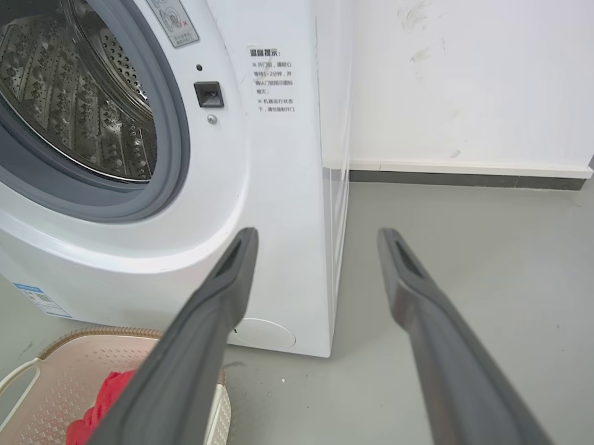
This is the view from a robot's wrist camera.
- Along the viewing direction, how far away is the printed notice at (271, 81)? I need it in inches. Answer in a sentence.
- In this image, the depth of the printed notice at (271, 81) is roughly 9.2 inches.
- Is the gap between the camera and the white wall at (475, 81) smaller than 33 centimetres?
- no
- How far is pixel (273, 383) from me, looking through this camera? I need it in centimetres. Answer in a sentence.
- Measured from the camera, pixel (273, 383) is 54.5 centimetres away.
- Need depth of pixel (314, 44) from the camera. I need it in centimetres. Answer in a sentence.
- The camera is separated from pixel (314, 44) by 21.2 centimetres.
